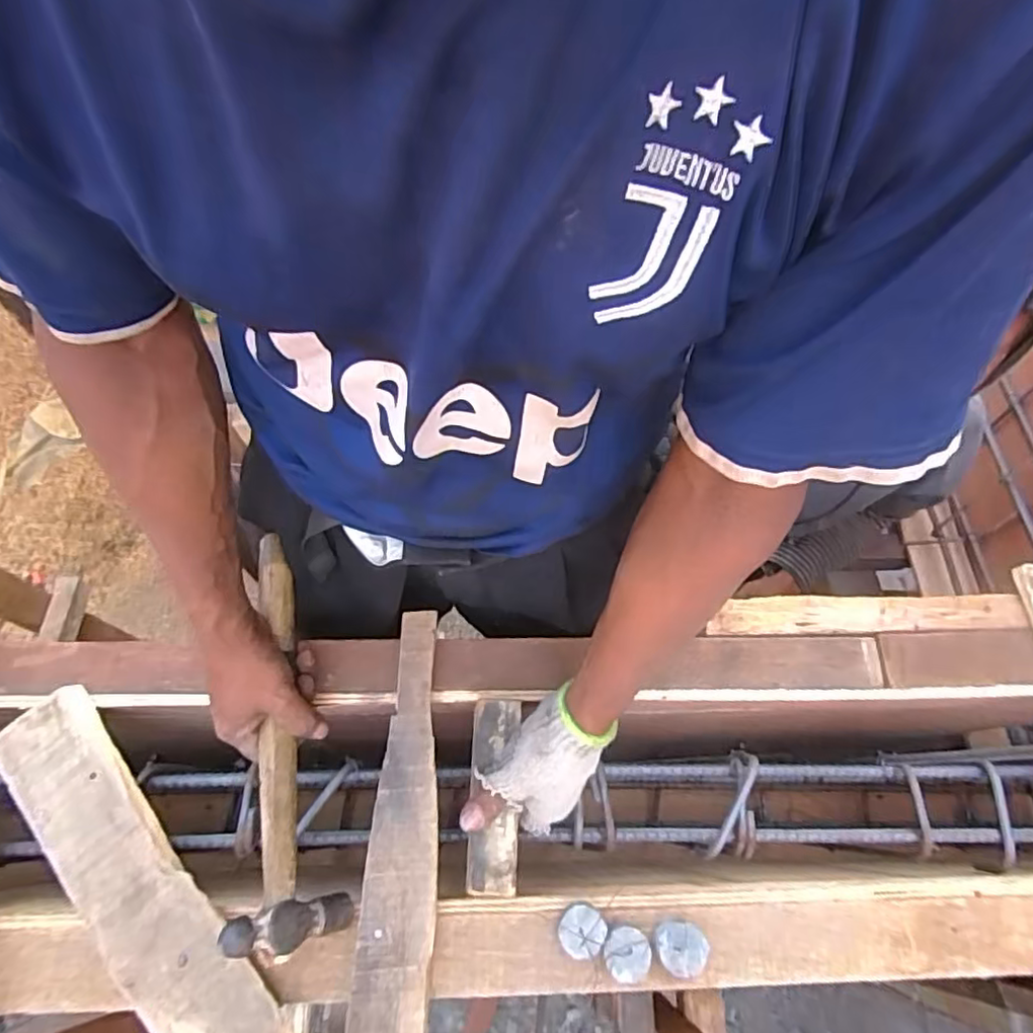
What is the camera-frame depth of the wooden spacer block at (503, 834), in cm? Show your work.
Edges: (495, 698), (490, 899)
True size parallel to the image plane ≈ 16.7 cm
Apparent size = √((495 - 490)² + (899 - 698)²) = 201 px
Focal length ≈ 630 px
Distance = focal length × true size / apparent size = 630 × 16.7 / 201 = 52.3 cm
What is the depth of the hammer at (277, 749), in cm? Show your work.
Edges: (275, 541), (229, 957)
True size parallel to the image plane ≈ 34.7 cm
Apparent size = √((275 - 229)² + (957 - 541)²) = 419 px
Distance = focal length × true size / apparent size = 630 × 34.7 / 419 = 52.2 cm
